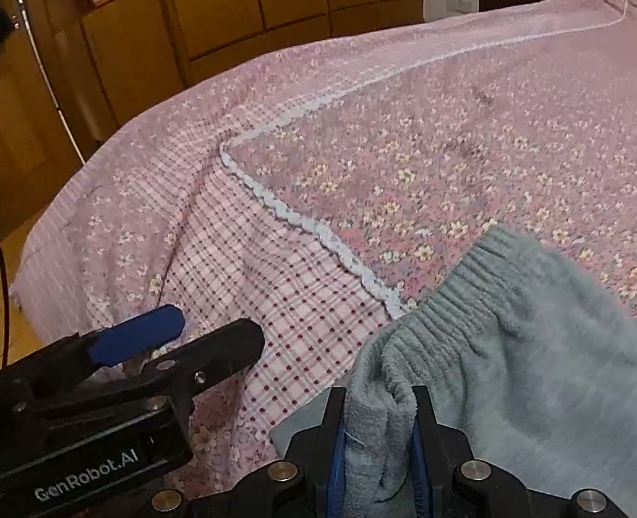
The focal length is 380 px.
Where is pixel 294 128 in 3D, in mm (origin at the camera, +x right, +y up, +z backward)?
(-23, 111, -316)

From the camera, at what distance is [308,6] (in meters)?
1.762

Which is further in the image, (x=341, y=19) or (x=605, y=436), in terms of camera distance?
(x=341, y=19)

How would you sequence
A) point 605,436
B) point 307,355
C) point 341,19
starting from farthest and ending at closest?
1. point 341,19
2. point 307,355
3. point 605,436

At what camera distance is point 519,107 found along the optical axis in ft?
1.001

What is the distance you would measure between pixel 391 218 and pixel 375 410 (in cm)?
13.1

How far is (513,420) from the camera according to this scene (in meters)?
0.120

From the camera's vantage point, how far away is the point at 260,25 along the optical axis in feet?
5.423

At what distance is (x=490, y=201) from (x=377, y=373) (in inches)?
5.62

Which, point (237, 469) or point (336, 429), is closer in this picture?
point (336, 429)

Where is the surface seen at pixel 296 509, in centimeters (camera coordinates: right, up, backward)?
(-0.6, -5.0, -6.6)

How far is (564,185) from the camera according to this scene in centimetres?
21.7

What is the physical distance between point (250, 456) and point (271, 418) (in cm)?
1.9

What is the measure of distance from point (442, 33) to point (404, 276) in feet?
1.749

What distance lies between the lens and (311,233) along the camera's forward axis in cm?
21.7

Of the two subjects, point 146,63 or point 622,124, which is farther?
point 146,63

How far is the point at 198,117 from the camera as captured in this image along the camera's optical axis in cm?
38.2

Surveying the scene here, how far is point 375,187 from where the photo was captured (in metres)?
0.237

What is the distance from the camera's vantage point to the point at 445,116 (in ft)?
0.991

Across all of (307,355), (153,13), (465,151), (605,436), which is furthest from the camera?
(153,13)

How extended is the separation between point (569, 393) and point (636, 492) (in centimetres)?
5.2

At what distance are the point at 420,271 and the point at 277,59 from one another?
0.423m

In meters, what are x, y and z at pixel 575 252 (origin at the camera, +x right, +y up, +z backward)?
(0.137, 0.007, -0.175)
